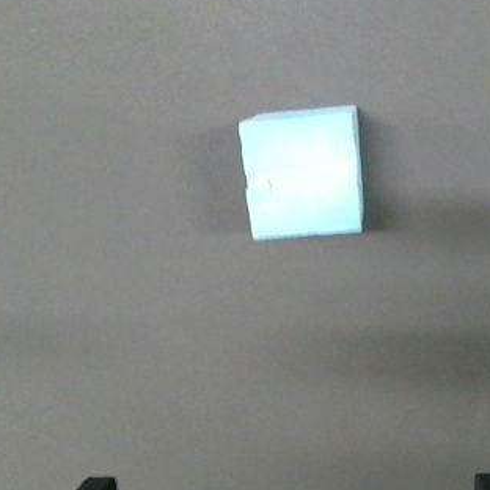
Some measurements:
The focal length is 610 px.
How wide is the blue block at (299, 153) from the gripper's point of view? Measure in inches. 2.4 in
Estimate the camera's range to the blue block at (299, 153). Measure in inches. 12.5 in
